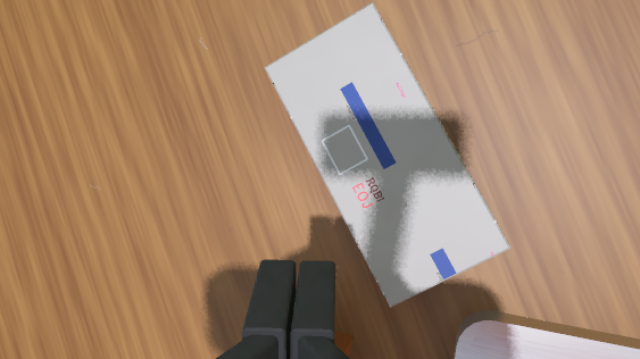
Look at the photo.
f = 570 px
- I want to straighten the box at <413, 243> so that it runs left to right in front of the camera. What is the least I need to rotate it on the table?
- 61 deg
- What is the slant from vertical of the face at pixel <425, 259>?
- 90 deg
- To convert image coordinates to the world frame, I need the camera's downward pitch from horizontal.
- 76 deg
